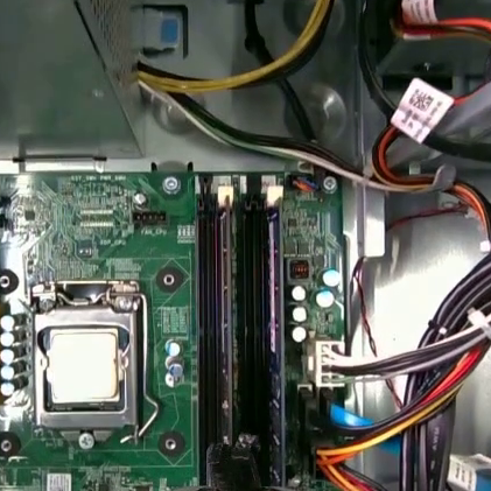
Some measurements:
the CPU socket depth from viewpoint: 8.1 inches
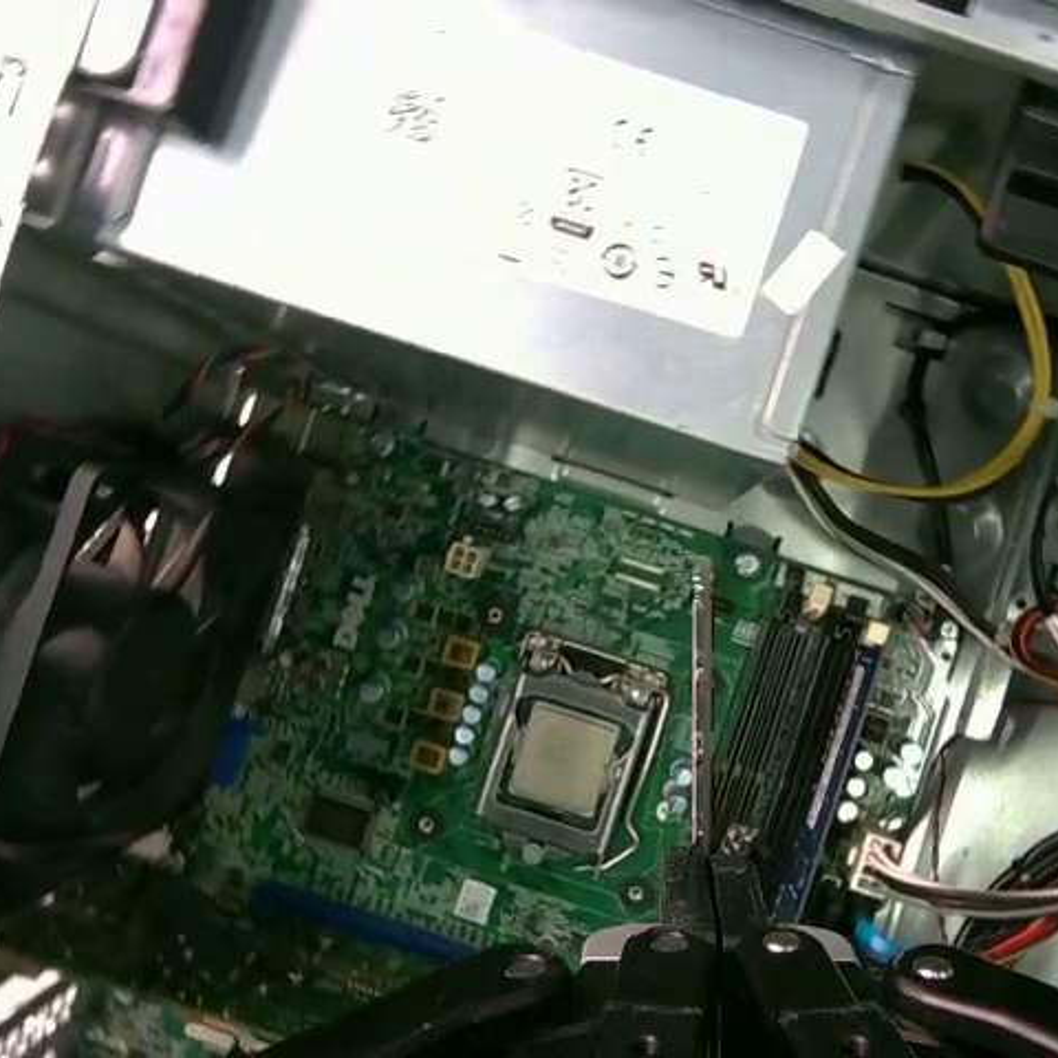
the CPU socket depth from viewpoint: 11.6 inches
